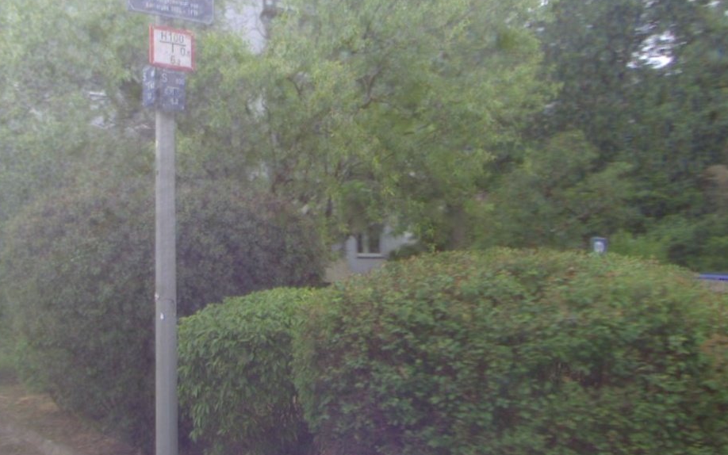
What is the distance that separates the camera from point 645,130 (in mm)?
27147

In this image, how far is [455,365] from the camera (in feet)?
9.65

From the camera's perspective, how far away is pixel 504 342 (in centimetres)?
288

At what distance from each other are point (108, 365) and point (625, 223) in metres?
19.7

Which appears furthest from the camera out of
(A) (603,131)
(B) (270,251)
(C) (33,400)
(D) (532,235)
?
(A) (603,131)

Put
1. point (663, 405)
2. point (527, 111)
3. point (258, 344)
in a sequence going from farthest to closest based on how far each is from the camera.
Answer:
1. point (527, 111)
2. point (258, 344)
3. point (663, 405)

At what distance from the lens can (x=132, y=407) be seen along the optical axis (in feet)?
17.9

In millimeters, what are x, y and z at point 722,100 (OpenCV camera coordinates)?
(8830, -3008, 21989)

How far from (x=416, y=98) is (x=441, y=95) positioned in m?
0.45

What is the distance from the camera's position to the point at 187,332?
4.36 meters

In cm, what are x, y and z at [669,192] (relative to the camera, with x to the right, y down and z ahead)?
(789, -83, 2265)

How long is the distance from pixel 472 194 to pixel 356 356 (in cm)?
531

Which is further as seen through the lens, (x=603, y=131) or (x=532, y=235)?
(x=603, y=131)

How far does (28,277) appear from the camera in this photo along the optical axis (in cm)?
530

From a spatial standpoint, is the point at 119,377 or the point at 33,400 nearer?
the point at 119,377

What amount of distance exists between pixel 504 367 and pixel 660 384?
494mm

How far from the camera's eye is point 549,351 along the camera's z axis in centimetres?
282

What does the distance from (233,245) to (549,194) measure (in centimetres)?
1313

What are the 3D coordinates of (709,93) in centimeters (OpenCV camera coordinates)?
(887, -332, 2292)

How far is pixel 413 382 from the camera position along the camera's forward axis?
298 cm

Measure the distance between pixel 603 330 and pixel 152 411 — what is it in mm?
3754

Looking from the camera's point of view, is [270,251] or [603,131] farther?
[603,131]

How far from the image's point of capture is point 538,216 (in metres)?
16.7
